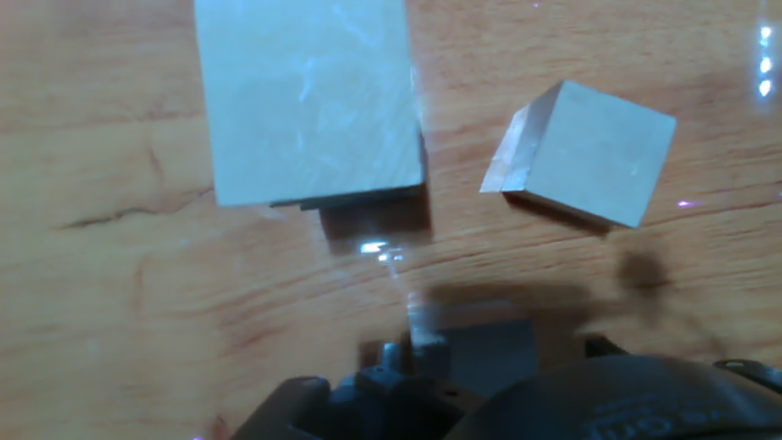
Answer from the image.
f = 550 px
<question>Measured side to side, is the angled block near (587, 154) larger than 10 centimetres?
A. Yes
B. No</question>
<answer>B</answer>
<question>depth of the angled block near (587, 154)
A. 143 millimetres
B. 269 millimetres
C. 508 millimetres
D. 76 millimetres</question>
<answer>B</answer>
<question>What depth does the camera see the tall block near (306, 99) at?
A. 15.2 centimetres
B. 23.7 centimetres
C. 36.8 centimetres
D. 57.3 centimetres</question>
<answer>A</answer>
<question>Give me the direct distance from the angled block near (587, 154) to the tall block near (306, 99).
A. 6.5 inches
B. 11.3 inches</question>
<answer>A</answer>
